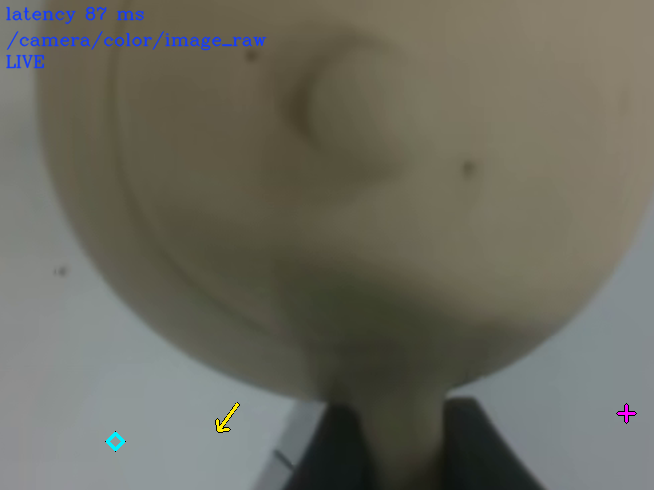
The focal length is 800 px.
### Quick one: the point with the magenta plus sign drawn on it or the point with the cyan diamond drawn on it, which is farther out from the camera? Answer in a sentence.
Comparing the point with the magenta plus sign drawn on it and the point with the cyan diamond drawn on it, the more distant object is the point with the magenta plus sign drawn on it.

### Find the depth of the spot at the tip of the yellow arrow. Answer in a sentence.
In camera coordinates, the spot at the tip of the yellow arrow has a depth of 44.3 cm.

